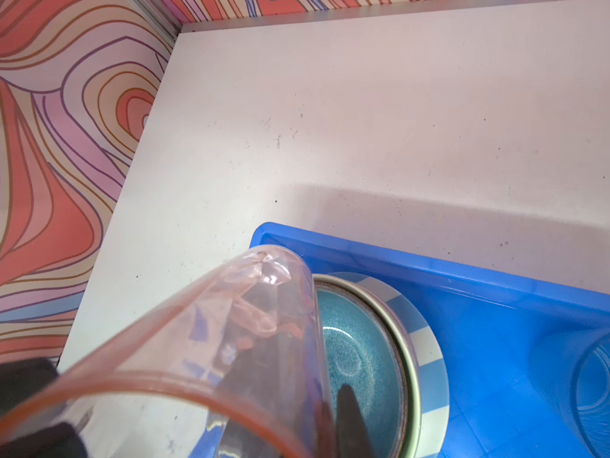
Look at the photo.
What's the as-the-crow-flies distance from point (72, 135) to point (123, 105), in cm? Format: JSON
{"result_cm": 11.2}
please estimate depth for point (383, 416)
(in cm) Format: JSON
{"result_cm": 20.7}
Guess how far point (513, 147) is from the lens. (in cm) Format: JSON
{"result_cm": 32.9}
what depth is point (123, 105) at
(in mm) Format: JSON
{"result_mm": 636}
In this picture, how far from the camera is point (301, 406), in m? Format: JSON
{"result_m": 0.072}
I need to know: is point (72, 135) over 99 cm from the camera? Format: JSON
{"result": false}
